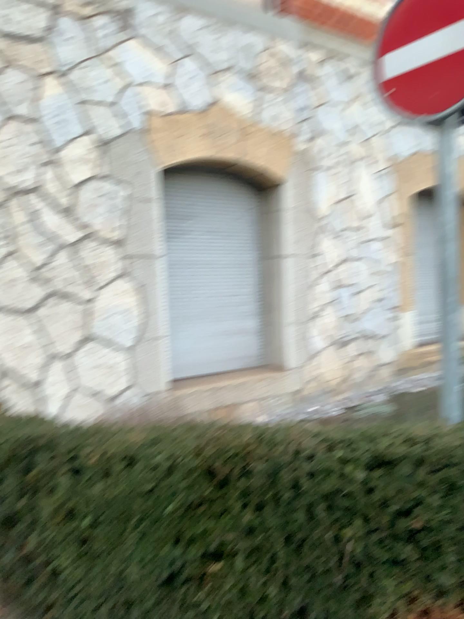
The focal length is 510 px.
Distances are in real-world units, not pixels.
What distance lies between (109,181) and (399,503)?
10.3 feet

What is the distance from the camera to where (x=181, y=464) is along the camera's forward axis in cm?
171

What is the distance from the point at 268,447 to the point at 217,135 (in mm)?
3436

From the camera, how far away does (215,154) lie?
455 cm

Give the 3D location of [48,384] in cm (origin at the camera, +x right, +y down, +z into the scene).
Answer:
(-131, 58, 365)

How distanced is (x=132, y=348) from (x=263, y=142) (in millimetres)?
2325

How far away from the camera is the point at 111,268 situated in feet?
13.0

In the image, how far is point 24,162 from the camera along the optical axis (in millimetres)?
3549

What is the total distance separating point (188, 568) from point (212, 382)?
3243 mm

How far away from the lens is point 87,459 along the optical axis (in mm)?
1803

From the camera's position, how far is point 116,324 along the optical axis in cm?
396

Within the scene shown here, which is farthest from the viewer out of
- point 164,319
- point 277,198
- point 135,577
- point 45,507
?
point 277,198

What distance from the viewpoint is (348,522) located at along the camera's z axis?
165 cm

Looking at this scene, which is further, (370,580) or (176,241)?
(176,241)

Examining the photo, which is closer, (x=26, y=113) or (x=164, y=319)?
(x=26, y=113)

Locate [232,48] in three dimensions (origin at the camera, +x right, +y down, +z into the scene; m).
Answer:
(0.01, -2.34, 4.70)

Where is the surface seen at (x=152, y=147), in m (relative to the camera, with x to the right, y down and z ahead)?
(-0.65, -1.28, 4.22)

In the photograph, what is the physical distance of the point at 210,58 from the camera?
4531 mm

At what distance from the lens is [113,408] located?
3945mm

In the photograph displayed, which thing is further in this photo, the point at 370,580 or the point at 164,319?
the point at 164,319

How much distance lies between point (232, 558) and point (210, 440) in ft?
1.43

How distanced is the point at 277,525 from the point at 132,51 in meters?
3.76

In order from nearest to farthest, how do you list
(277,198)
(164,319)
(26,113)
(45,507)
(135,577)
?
(135,577) < (45,507) < (26,113) < (164,319) < (277,198)
